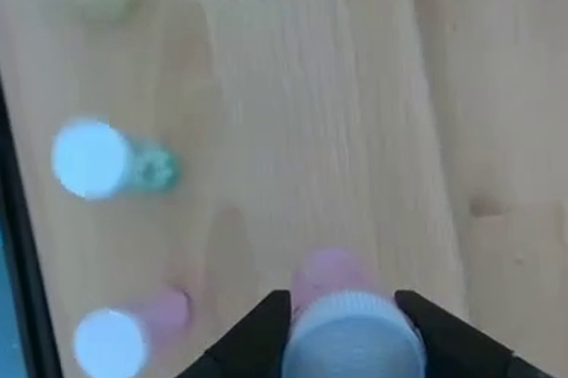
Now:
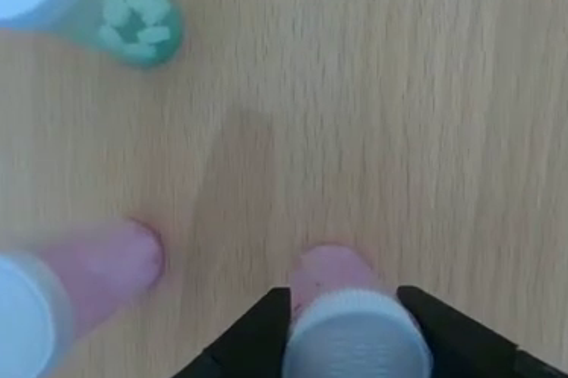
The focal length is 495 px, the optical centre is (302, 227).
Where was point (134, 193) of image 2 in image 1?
[166, 268]
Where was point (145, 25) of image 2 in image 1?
[157, 169]
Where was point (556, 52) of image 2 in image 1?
[399, 135]
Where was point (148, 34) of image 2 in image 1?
[160, 173]
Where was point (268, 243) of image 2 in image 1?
[253, 283]
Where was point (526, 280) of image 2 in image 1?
[416, 273]
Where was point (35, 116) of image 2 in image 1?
[99, 233]
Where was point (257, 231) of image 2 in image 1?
[246, 276]
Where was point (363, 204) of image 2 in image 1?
[306, 247]
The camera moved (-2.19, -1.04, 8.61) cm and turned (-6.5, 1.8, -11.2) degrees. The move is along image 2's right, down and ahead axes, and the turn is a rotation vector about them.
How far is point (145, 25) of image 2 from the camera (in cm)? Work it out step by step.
In image 1: (157, 169)
Lens distortion: small
With the camera's turn undone = (157, 169) rotated by (6.5, -1.8, 11.2) degrees = (157, 81)
Shift in y = 81 − 25 = 56 px
Pixels from centre = 81 − 227 = -146 px
Depth = (focal length × move down − pixels from centre × move ahead) ÷ shift = (495 × (-1.04) − (-146) × 8.61) ÷ 56 = (-514.8 − (-1257.06)) ÷ 56 = 742.26 ÷ 56 = 13.3 cm
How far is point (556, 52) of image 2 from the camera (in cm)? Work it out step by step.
In image 1: (399, 135)
Lens distortion: small
With the camera's turn undone = (399, 135) rotated by (6.5, -1.8, 11.2) degrees = (407, 96)
Shift in x = 407 − 556 = -149 px
Pixels from centre = 407 − 302 = 105 px
Depth = (focal length × move right − pixels from centre × move ahead) ÷ shift = (495 × (-2.19) − 105 × 8.61) ÷ (-149) = (-1084.05 − 904.05) ÷ (-149) = -1988.1 ÷ (-149) = 13.3 cm
